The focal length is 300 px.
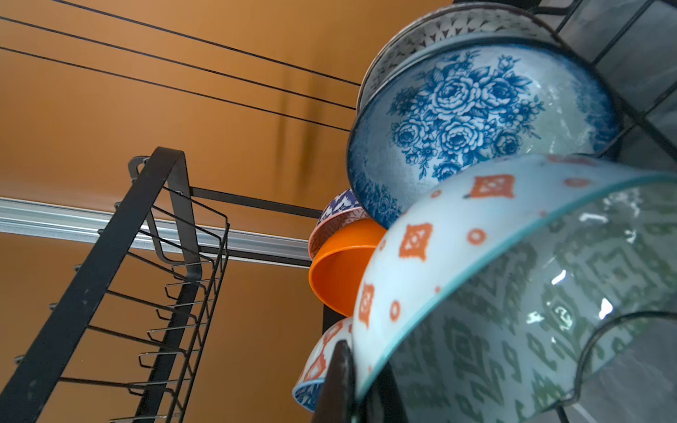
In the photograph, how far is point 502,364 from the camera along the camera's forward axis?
129 mm

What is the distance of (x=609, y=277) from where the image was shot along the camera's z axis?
0.364 feet

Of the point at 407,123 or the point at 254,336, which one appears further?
the point at 254,336

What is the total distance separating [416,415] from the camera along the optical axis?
0.119m

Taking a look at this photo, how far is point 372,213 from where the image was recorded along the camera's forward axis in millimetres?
170

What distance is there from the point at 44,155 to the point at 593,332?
2.226ft

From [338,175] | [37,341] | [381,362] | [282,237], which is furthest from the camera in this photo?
[282,237]

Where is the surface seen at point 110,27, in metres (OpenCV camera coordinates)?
(-0.241, -0.184, 0.325)

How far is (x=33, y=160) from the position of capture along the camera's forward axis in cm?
50.0

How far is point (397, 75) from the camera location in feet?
0.377

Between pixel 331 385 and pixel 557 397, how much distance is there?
0.109 metres

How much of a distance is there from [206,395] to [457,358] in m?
0.548

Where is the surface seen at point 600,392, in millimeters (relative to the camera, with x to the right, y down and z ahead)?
(116, 74, 133)

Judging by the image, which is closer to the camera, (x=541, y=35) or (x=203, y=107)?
(x=541, y=35)

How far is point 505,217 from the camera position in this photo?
6.2 centimetres

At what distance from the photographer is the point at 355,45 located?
1.065ft

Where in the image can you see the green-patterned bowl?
[546, 295]

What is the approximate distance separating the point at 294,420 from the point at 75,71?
57.6cm
